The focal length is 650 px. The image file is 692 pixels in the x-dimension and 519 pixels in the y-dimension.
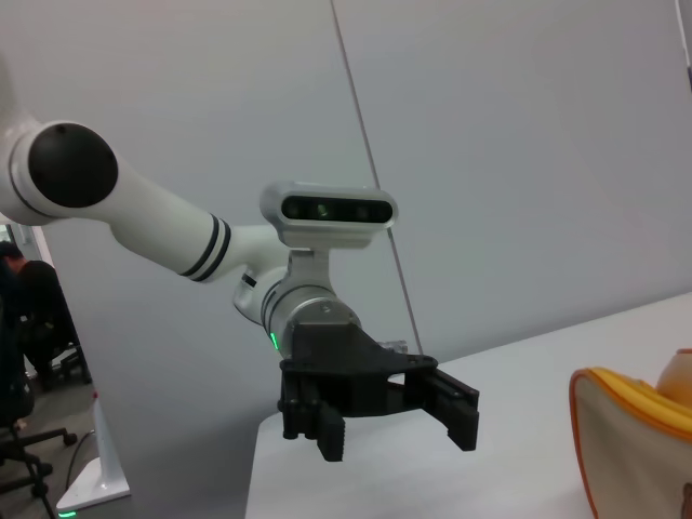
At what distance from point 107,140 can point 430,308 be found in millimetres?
419

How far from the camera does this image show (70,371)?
14.331 ft

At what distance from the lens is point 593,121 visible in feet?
2.557

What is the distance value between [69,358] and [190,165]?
4082mm

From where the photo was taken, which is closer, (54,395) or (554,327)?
(554,327)

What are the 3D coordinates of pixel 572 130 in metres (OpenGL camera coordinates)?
(0.259, 0.154, -0.778)

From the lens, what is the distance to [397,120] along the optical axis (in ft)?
2.477

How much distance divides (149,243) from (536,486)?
343mm

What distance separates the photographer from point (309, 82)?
2.419 feet

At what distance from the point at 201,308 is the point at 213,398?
0.114 metres

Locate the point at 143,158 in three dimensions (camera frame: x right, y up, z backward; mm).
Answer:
(-234, 114, -733)

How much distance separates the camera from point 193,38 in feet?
2.353

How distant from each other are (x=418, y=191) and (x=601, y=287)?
25.9 cm

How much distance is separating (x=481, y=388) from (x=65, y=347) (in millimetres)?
3828

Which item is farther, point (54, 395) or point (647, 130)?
point (54, 395)

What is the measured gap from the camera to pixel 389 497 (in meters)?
0.544

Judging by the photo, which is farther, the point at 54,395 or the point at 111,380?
the point at 54,395

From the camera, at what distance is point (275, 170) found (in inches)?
29.49

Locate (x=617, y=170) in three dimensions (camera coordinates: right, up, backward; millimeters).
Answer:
(317, 109, -791)

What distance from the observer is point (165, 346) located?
0.791 metres

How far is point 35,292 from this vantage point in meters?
3.456
